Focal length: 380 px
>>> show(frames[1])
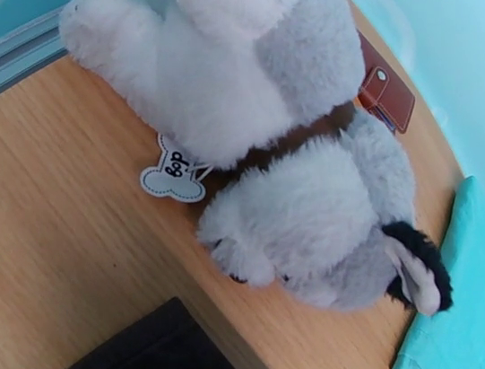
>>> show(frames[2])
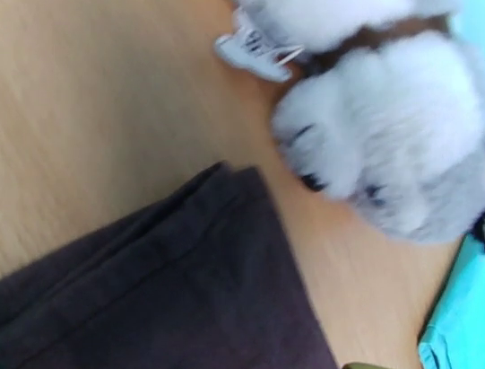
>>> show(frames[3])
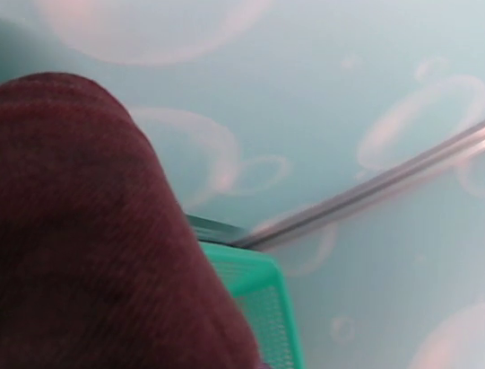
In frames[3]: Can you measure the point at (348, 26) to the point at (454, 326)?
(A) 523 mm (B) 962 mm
A
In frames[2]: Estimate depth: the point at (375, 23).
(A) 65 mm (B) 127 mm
B
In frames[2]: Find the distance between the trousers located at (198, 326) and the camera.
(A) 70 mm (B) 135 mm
B
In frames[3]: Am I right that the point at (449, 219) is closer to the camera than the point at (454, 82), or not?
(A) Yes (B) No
B
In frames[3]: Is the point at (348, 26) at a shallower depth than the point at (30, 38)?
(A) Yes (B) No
B
